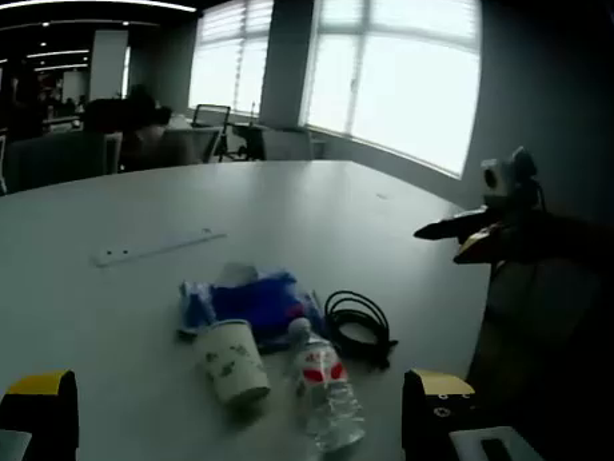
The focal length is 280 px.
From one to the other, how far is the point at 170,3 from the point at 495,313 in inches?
228.74

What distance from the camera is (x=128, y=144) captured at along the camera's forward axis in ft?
3.919

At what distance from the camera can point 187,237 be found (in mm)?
537

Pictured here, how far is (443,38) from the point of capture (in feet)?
5.821

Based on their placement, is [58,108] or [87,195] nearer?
[87,195]

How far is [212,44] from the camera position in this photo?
3536 mm

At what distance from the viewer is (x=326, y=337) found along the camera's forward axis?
1.246 feet

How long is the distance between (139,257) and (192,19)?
16.342ft

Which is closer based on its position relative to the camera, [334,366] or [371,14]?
[334,366]

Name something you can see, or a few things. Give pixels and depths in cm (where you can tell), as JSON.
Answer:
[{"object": "blue tissue pack", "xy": [254, 301], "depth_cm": 39.0}, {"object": "white table", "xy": [27, 290], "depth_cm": 29.0}, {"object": "coiled black cable", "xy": [361, 324]}, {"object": "white power strip", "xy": [160, 247], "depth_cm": 48.7}, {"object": "clear water bottle", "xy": [323, 393]}, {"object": "paper cup", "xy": [231, 361], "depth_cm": 27.1}]

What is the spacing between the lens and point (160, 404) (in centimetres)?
23.3

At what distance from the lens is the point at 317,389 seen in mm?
264

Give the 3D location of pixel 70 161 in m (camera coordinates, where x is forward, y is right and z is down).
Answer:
(0.860, -0.976, -0.311)

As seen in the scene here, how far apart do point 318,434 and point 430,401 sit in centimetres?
22.2

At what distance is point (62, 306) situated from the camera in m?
0.295

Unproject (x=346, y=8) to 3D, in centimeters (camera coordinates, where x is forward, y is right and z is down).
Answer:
(221.8, 51.4, -222.6)

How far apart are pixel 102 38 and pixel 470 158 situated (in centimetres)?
573.9

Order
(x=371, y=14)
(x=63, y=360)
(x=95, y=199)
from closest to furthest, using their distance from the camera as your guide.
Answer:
(x=63, y=360) < (x=95, y=199) < (x=371, y=14)
